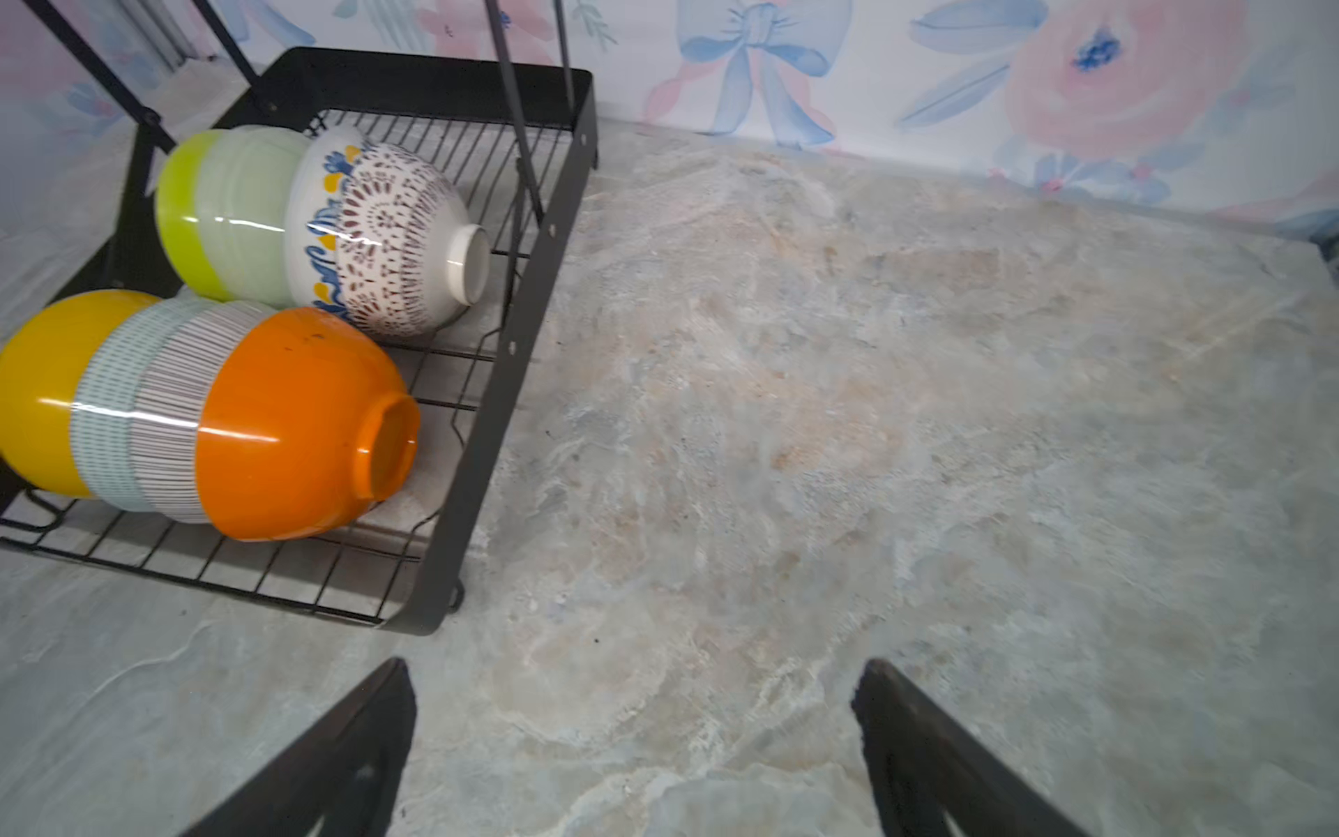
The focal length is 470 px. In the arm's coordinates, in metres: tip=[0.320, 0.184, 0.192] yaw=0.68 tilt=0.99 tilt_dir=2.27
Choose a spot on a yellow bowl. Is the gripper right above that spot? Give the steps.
Yellow bowl: at (174, 201)
Spot straight below the gripper: (650, 702)
Offset right in the image ≈ -0.273 m
Offset up in the image ≈ 0.231 m
Image right, in the arm's axes = (cos(yaw), sin(yaw)) = (cos(0.68), sin(0.68)) = (0.778, 0.629)
Image up, in the arm's axes = (-sin(yaw), cos(yaw)) = (-0.629, 0.778)
Move = offset right × image right + offset up × image up = -0.273 × (0.778, 0.629) + 0.231 × (-0.629, 0.778) = (-0.358, 0.008) m
Goal = tip + move = (0.320, 0.184) + (-0.358, 0.008) = (-0.038, 0.192) m
Distance to move = √((-0.358)² + 0.008²) = 0.358 m
Lined up (within 0.02 m)? 0.358 ≥ 0.02, so no
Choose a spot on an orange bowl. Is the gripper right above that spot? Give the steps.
Orange bowl: at (309, 420)
Spot straight below the gripper: (650, 702)
Offset right in the image ≈ -0.159 m
Offset up in the image ≈ 0.105 m
Image right, in the arm's axes = (cos(yaw), sin(yaw)) = (cos(0.68), sin(0.68)) = (0.778, 0.629)
Image up, in the arm's axes = (-sin(yaw), cos(yaw)) = (-0.629, 0.778)
Move = offset right × image right + offset up × image up = -0.159 × (0.778, 0.629) + 0.105 × (-0.629, 0.778) = (-0.190, -0.018) m
Goal = tip + move = (0.320, 0.184) + (-0.190, -0.018) = (0.130, 0.166) m
Distance to move = √((-0.190)² + (-0.018)²) = 0.191 m
Lined up (within 0.02 m)? 0.191 ≥ 0.02, so no
